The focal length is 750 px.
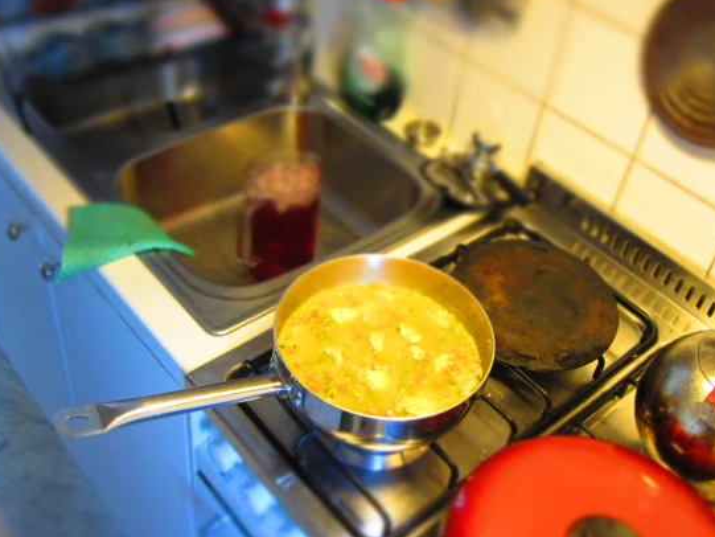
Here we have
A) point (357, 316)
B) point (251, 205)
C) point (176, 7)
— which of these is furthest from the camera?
point (176, 7)

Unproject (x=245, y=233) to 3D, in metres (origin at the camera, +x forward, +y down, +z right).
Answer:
(1.24, -0.06, -0.19)

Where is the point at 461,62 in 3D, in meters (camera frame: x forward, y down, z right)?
(1.20, -0.33, 0.17)

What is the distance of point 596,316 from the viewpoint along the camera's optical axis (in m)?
0.93

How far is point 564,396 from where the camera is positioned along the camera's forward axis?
0.88 metres

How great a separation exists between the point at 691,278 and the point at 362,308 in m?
0.43

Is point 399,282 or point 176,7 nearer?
point 399,282

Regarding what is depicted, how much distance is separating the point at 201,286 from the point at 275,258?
0.23 meters

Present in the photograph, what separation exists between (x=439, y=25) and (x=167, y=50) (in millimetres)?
537

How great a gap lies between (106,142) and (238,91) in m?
0.28

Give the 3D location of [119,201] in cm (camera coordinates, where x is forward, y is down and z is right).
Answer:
(111, -10, -35)

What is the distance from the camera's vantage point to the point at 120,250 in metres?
0.98

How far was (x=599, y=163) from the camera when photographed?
41.6 inches

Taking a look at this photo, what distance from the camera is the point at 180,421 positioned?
952mm

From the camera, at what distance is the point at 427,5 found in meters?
1.21

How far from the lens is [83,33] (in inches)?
54.1

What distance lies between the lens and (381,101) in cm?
130

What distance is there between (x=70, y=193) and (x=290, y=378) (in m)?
0.54

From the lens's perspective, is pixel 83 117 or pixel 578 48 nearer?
pixel 578 48

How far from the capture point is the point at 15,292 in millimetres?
1264

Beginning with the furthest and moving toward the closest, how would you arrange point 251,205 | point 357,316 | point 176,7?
point 176,7, point 251,205, point 357,316

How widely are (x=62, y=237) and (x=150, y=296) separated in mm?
190

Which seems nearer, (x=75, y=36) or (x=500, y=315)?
(x=500, y=315)
